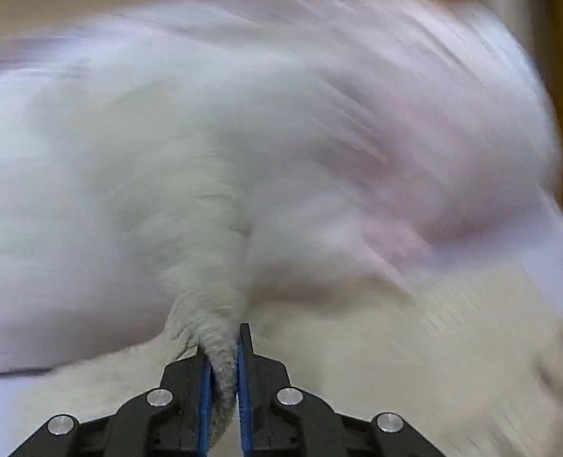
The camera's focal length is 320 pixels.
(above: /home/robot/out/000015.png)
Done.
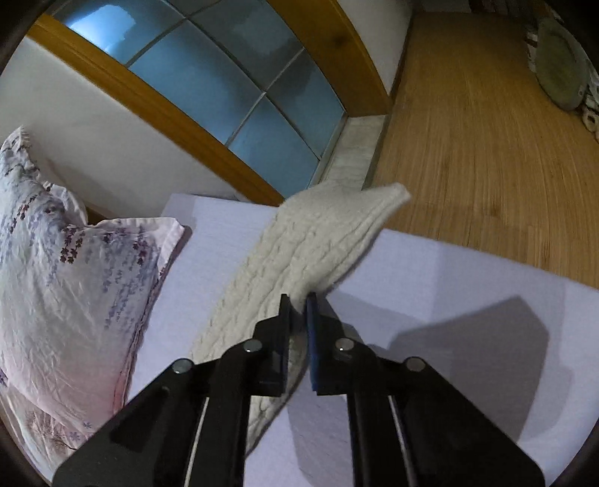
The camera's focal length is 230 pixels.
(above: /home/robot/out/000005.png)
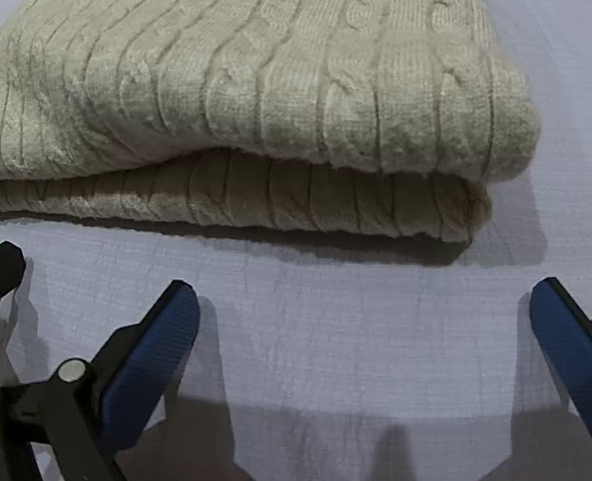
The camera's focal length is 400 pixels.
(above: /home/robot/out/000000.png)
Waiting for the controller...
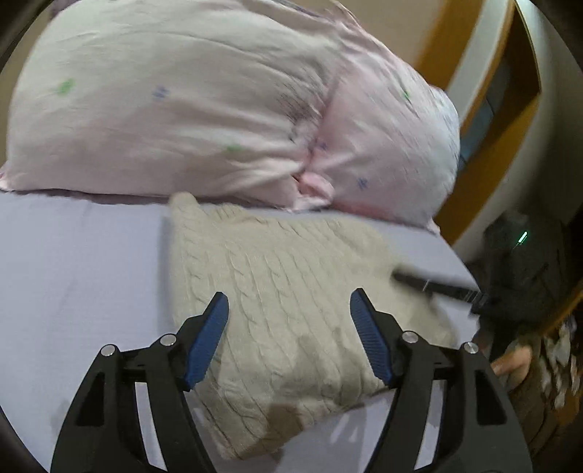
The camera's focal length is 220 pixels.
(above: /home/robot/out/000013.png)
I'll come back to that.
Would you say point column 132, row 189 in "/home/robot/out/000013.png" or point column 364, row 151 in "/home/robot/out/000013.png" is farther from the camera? Point column 364, row 151 in "/home/robot/out/000013.png".
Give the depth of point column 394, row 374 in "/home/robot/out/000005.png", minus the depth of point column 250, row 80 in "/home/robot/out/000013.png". -0.160 m.
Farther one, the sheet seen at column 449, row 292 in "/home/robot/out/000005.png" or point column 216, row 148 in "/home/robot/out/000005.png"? Point column 216, row 148 in "/home/robot/out/000005.png".
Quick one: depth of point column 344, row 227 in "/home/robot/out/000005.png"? 0.135 m.
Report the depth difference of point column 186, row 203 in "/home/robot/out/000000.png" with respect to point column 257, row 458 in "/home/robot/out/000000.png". 0.025 m.
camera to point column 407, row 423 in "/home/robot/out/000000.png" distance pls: 0.115 m.
